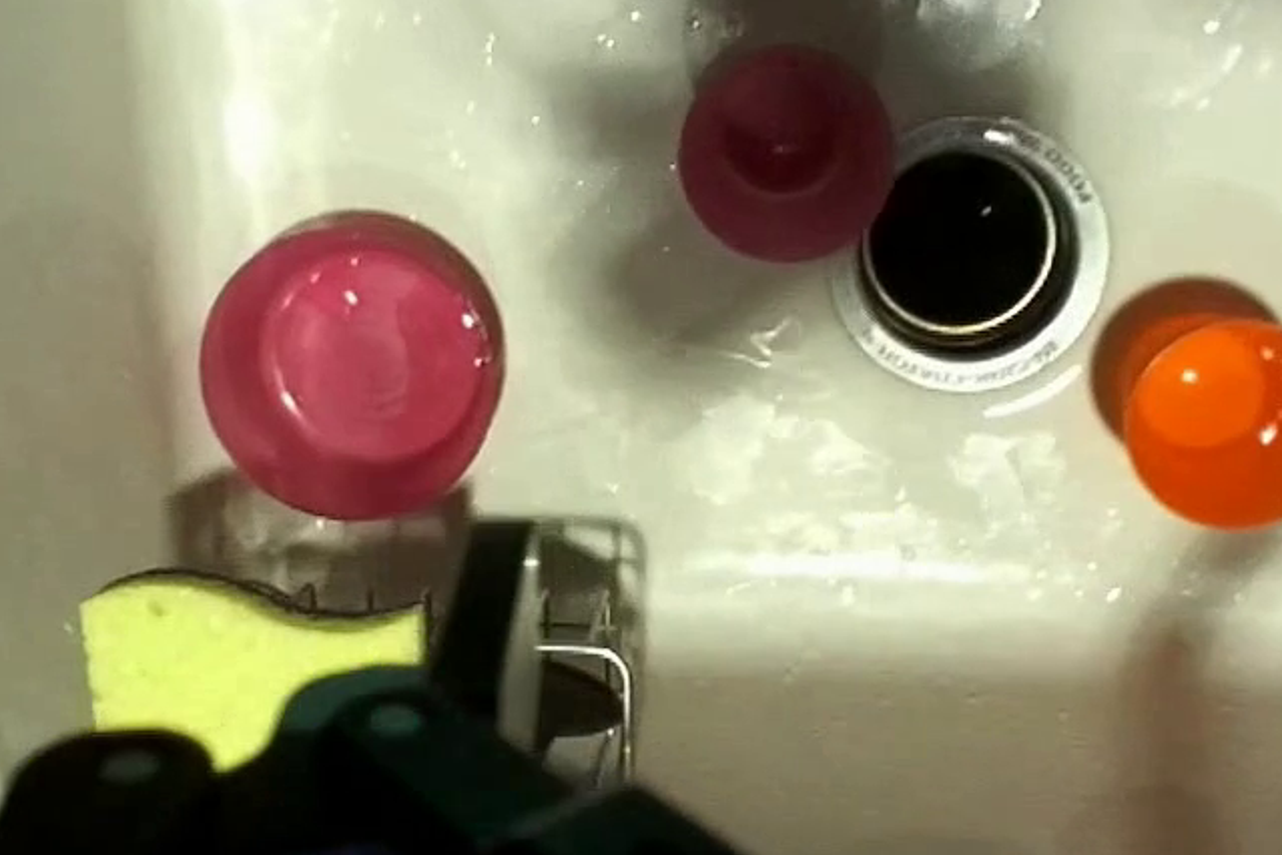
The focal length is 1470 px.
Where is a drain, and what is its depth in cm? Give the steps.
Location: (982, 257)
Edges: (923, 383), (1041, 137)
Span in the image = √((1041 - 923)² + (383 - 137)²) = 273 px
True span ≈ 10.9 cm
Depth = focal length · true span / span in the image = 1470 · 10.9 / 273 = 58.7 cm
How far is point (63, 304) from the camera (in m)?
0.547
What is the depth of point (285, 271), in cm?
61.2
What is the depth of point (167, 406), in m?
0.611
